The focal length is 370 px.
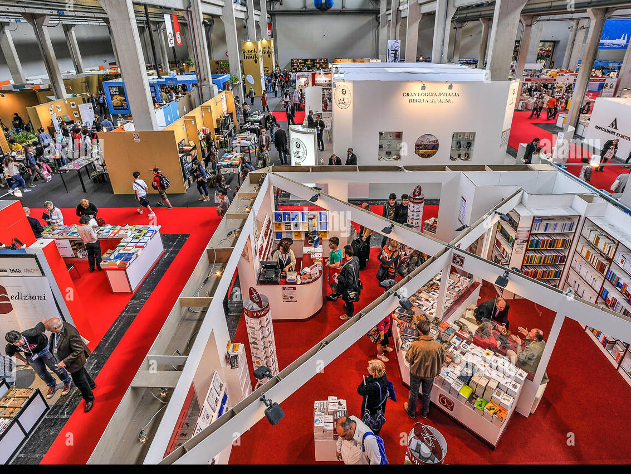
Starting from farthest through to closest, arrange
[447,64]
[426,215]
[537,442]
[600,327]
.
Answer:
[447,64] → [426,215] → [537,442] → [600,327]

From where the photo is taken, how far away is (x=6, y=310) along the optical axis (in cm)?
547

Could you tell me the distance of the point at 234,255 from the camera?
17.0 ft

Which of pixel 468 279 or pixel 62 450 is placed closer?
pixel 62 450

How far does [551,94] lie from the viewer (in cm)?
2201

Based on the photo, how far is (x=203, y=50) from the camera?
17.9 meters

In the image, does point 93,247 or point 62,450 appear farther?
point 93,247

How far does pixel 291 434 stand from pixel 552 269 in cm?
546

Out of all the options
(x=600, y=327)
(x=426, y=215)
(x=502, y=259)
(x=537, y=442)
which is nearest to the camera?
(x=600, y=327)

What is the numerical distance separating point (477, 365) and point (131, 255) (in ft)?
21.8

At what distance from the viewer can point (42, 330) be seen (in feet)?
16.2

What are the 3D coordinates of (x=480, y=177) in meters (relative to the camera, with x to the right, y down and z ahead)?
(3.37, -1.20, 7.59)

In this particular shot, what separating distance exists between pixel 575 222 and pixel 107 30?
39.2 meters

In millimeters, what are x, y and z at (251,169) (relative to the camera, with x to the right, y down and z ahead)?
(-1810, -1890, 10638)

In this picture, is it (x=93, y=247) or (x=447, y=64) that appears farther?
(x=447, y=64)

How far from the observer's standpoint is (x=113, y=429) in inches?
113

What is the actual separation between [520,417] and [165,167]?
37.2ft

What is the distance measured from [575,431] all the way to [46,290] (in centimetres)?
738

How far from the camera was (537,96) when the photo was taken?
21215 mm

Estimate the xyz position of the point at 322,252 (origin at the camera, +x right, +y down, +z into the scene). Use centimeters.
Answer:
(16, 35, 803)

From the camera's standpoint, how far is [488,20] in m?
23.0

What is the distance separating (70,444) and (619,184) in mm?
12437

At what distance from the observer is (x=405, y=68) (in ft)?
44.5
